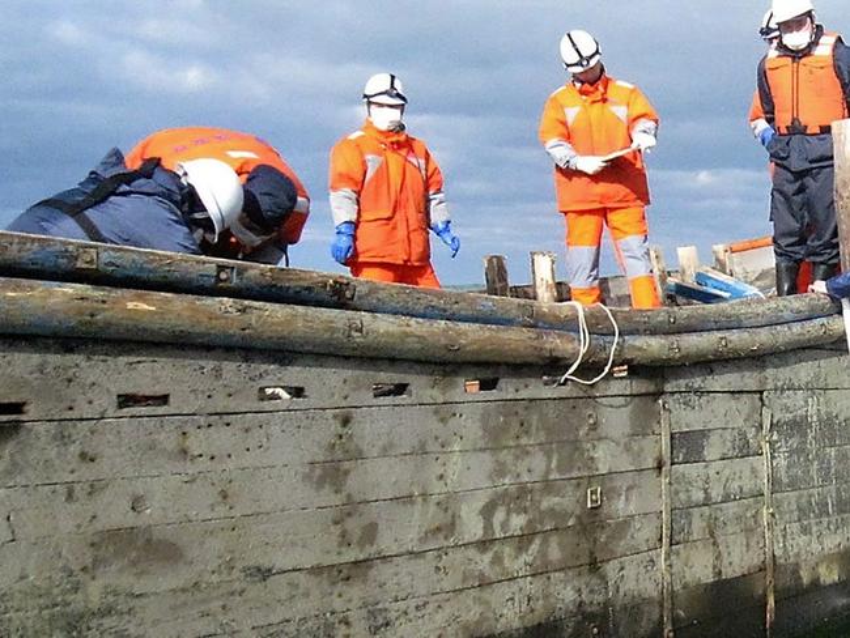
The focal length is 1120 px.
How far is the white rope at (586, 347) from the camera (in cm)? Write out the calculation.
Edge pixels: (599, 303), (585, 386)
Actual size ≈ 36.2 cm
Size in the image = √((599 - 585)² + (386 - 303)²) = 84 px
Depth = focal length · actual size / size in the image = 1120 · 36.2 / 84 = 482.7 cm
